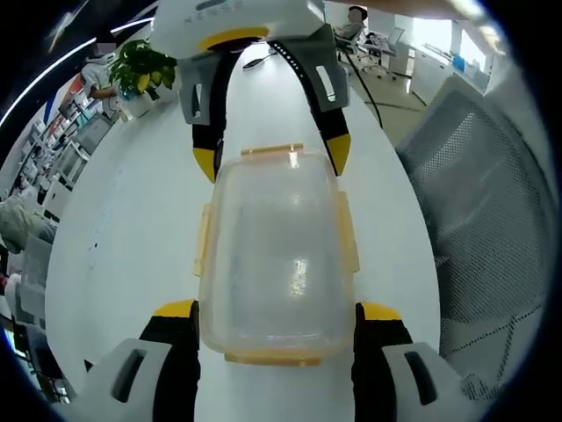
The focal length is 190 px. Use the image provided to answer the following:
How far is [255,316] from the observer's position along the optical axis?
142 mm

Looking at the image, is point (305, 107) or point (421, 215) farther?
point (305, 107)

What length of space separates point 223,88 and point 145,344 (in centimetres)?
16.4

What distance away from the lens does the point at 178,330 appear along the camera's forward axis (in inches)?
2.77

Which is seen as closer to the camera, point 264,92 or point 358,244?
point 358,244

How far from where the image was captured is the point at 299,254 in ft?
0.541

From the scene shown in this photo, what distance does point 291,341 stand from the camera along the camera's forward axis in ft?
0.401

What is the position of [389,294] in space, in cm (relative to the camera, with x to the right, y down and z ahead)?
(11.8, 8.1, 16.0)

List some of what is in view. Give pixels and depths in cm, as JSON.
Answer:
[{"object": "lidded container", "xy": [276, 256], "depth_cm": 16.8}, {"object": "counter", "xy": [133, 220], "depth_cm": 26.4}]

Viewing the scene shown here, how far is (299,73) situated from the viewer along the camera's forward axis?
0.308ft

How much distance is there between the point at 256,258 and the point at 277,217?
4.4cm

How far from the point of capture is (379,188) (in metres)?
0.219

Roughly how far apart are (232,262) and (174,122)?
458mm

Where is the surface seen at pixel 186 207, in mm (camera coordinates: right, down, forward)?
(-137, -15, 253)

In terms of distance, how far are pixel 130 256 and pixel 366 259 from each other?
13.49 inches

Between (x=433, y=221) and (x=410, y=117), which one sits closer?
(x=433, y=221)

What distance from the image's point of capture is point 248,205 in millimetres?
187

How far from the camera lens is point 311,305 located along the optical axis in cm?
14.1
